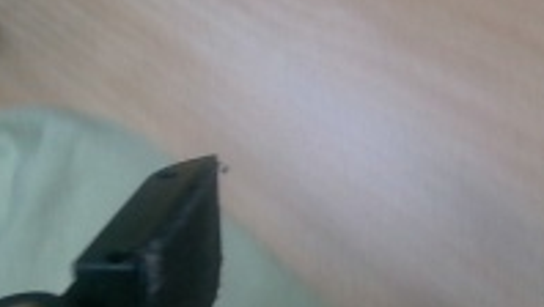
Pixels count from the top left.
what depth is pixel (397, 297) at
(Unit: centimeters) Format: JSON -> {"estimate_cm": 17.1}
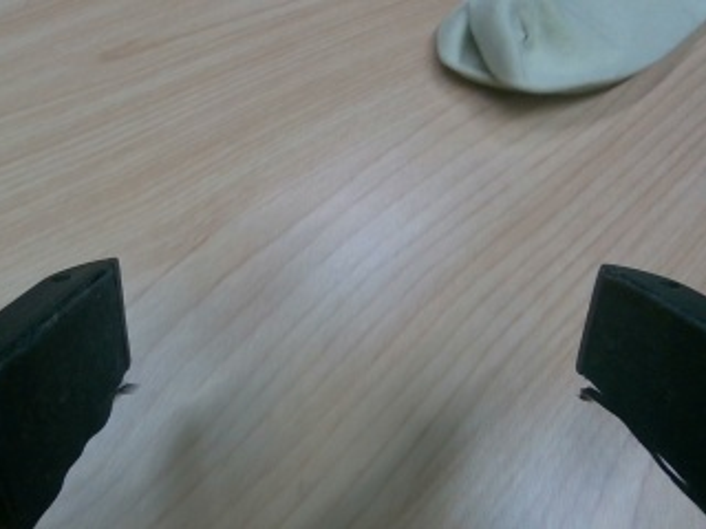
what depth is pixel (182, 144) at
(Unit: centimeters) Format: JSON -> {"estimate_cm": 15.8}
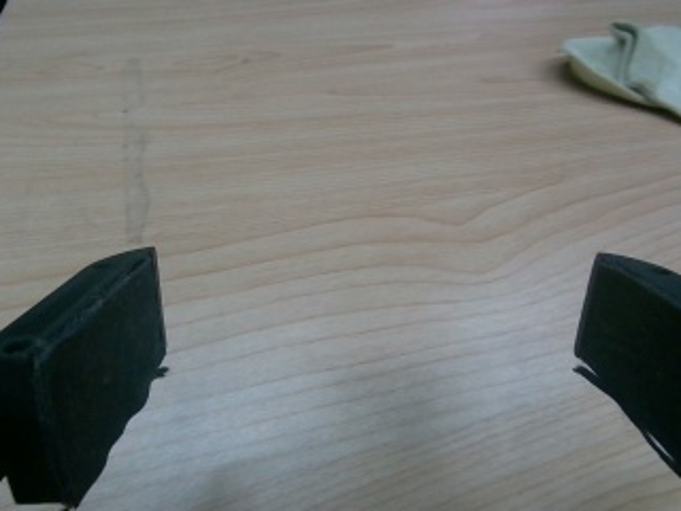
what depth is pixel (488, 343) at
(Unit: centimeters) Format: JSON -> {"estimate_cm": 14.4}
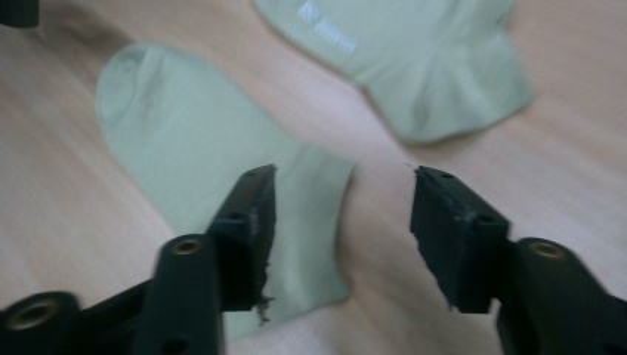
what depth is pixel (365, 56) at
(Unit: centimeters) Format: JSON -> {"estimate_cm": 17.8}
